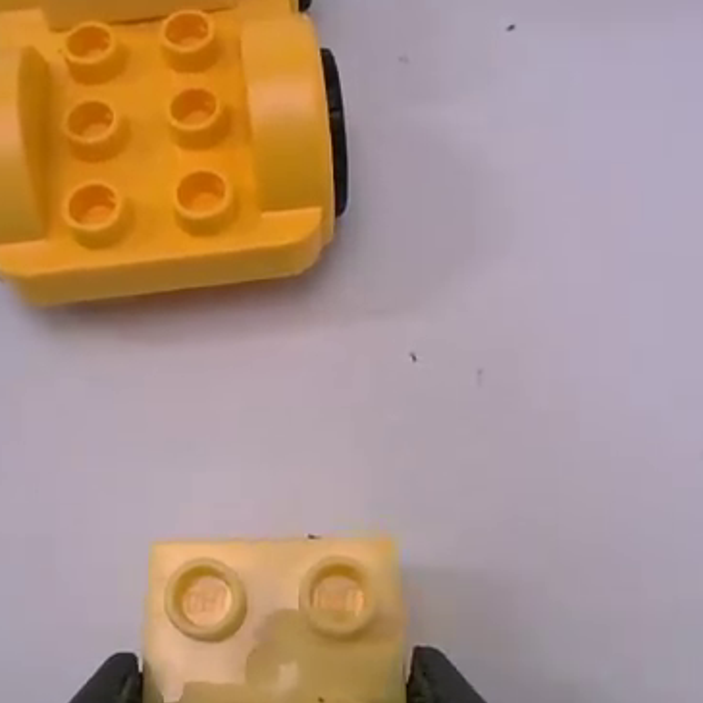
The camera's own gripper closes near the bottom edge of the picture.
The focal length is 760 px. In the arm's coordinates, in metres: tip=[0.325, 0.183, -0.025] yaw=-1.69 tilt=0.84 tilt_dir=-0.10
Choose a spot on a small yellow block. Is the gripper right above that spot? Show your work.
Small yellow block: at (272, 623)
Where the gripper would land: (279, 696)
Offset right in the picture: about 0.000 m
Offset up in the picture: about 0.008 m
Picture right, in the arm's axes = (cos(yaw), sin(yaw)) = (cos(-1.69), sin(-1.69)) = (-0.119, -0.993)
Picture up, in the arm's axes = (-sin(yaw), cos(yaw)) = (0.993, -0.119)
Move = offset right * picture right + offset up * picture up = 0.000 * (-0.119, -0.993) + 0.008 * (0.993, -0.119) = (0.008, -0.001) m
Target = tip + move = (0.325, 0.183) + (0.008, -0.001) = (0.333, 0.182) m
Length of the move = sqrt(0.008^2 + (-0.001)^2) = 0.008 m
Lined up (within 0.02 m)? 0.008 < 0.02, so yes
